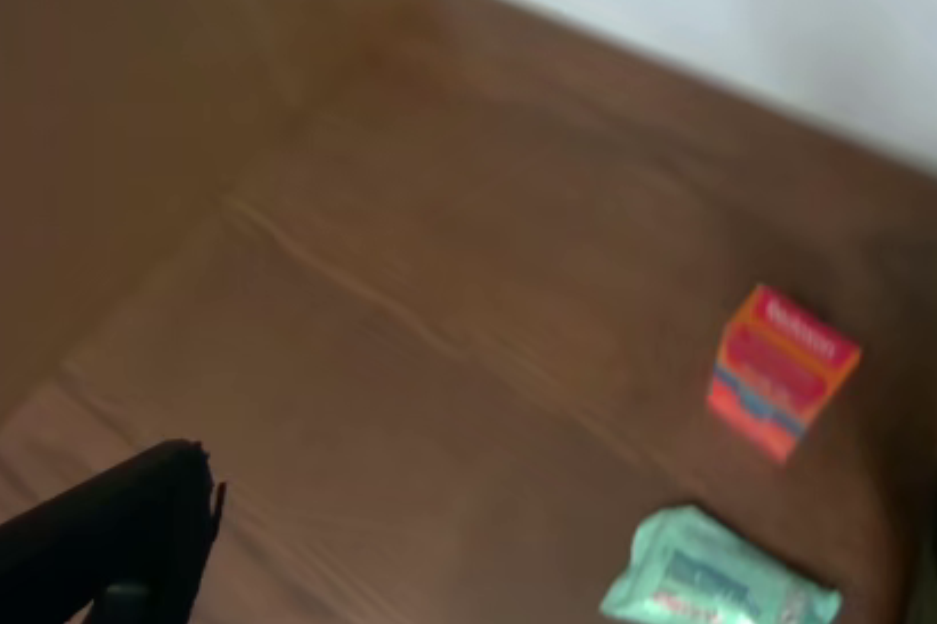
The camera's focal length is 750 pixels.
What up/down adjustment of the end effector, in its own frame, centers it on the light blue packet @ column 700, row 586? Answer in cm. 33.0 cm down.
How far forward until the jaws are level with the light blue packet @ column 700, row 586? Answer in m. 0.241 m.
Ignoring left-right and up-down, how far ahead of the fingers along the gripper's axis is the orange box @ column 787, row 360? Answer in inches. 10.8 in.
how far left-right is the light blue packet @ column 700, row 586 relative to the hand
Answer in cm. 7.9 cm to the right.
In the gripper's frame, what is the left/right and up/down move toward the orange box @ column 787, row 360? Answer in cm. 12.2 cm to the right, 18.3 cm down.
